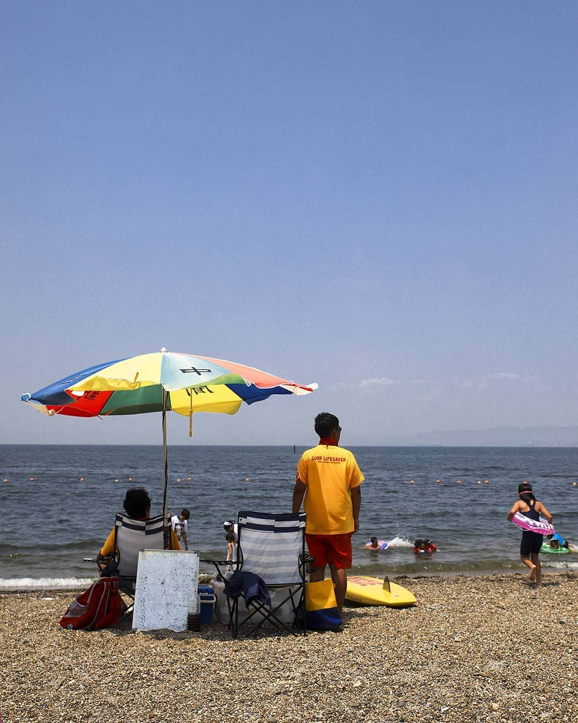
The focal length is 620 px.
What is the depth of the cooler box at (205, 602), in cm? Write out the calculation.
Edge pixels: (206, 584), (206, 625)
Real size ≈ 40.3 cm
Apparent size = 625 − 584 = 41 px
Distance = focal length × real size ÷ apparent size = 620 × 40.3 ÷ 41 = 609.4 cm
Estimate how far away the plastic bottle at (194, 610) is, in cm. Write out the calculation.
Edge pixels: (195, 589), (193, 631)
Real size ≈ 39.3 cm
Apparent size = √((195 − 193)² + (631 − 589)²) = 42 px
Distance = focal length × real size ÷ apparent size = 620 × 39.3 ÷ 42 = 580.1 cm
